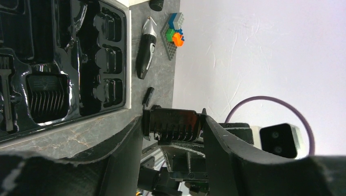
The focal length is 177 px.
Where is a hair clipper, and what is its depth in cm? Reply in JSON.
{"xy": [146, 51], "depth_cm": 48.3}
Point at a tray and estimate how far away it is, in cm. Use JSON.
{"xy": [83, 61], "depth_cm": 30.2}
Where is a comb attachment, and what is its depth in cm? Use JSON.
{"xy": [173, 124], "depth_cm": 13.9}
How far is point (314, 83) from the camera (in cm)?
63.8
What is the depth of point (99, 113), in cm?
30.8
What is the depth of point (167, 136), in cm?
14.3
